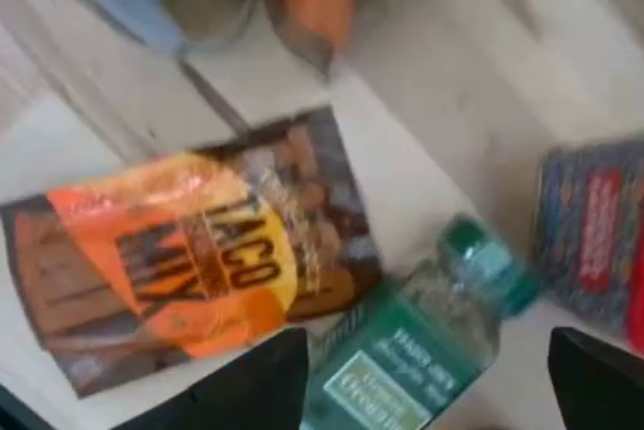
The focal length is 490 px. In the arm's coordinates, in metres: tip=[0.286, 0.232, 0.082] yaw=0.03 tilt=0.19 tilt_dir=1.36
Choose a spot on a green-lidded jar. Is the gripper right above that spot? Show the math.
Green-lidded jar: at (401, 363)
Where the gripper would land: (417, 294)
Error right in the image: about -0.006 m
Error up in the image: about -0.022 m
Image right, in the arm's axes = (cos(yaw), sin(yaw)) = (cos(0.03), sin(0.03)) = (1.000, 0.030)
Image up, in the arm's axes = (-sin(yaw), cos(yaw)) = (-0.030, 1.000)
Move = error right * image right + error up * image up = -0.006 * (1.000, 0.030) + (-0.022) * (-0.030, 1.000) = (-0.005, -0.022) m
Goal = tip + move = (0.286, 0.232) + (-0.005, -0.022) = (0.281, 0.210) m
Length of the move = sqrt((-0.005)^2 + (-0.022)^2) = 0.023 m
Lined up (within 0.02 m)? 0.023 >= 0.02, so no
